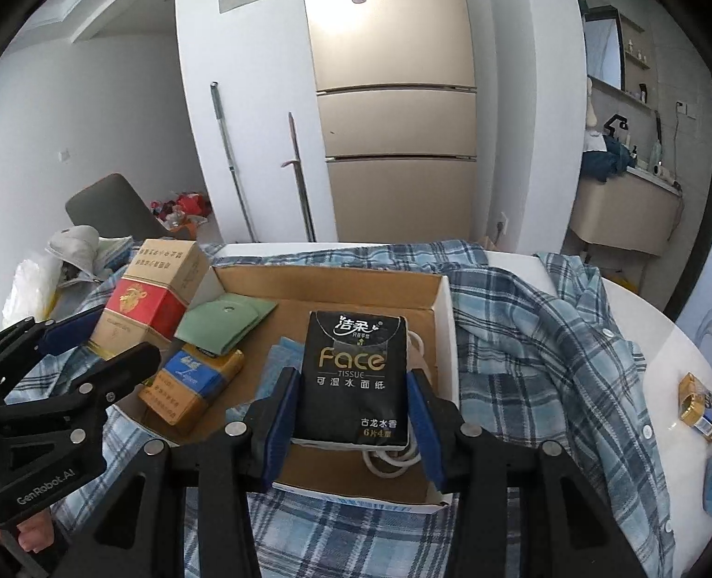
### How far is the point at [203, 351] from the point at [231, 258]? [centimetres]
Measured in 3D, the distance from the point at [203, 351] to the point at [231, 258] is 17.7 cm.

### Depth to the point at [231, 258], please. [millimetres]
The point at [231, 258] is at a depth of 357 mm.

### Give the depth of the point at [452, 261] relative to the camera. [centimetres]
The range from the camera to the point at [452, 261] is 32.9 cm.

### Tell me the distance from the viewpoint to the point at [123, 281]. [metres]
In this image, the depth of the point at [123, 281] is roughly 0.139 m.

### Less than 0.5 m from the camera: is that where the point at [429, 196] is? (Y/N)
N.

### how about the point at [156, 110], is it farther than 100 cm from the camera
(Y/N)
Y.

